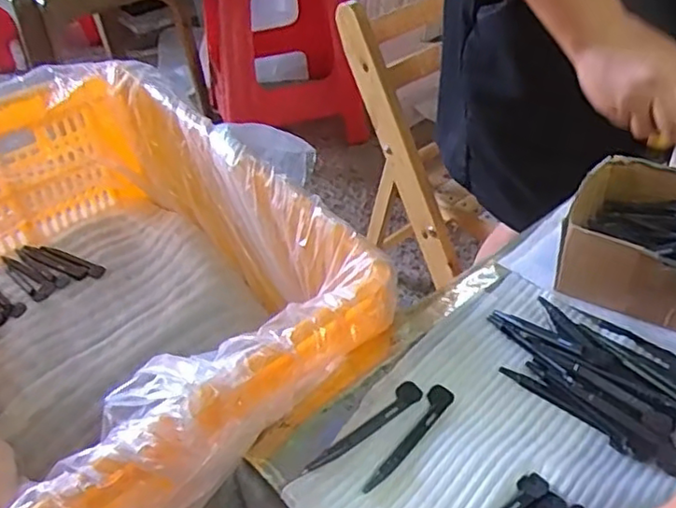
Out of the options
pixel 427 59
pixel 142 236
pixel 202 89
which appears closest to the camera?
pixel 142 236

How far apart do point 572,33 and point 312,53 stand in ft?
3.994

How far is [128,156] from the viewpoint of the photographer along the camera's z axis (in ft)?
2.556

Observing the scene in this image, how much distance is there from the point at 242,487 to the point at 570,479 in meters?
0.209

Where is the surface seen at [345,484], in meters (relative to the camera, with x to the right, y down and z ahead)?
(0.004, 0.143, 0.403)

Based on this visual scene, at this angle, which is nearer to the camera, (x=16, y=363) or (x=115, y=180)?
(x=16, y=363)

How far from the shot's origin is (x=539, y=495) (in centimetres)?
39.3

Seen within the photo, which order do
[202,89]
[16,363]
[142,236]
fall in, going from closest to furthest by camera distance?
1. [16,363]
2. [142,236]
3. [202,89]

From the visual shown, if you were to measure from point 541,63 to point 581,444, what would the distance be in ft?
1.253

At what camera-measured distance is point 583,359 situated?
44.5 centimetres

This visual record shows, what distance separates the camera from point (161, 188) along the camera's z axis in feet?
2.476

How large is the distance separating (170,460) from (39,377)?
28.2 cm

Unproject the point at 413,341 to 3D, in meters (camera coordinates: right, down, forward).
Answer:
(0.057, 0.066, 0.489)

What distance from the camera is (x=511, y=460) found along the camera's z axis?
415mm

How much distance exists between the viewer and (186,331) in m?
0.645

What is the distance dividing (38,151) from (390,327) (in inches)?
17.48

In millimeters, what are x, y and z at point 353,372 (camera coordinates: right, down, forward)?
(12, 91, 498)

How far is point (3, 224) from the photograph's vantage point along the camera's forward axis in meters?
0.714

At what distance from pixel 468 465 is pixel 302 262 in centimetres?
22.4

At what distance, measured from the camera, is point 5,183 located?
2.271ft

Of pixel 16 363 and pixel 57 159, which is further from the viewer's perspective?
pixel 57 159

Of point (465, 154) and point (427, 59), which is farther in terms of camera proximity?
point (427, 59)

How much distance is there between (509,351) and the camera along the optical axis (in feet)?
1.582
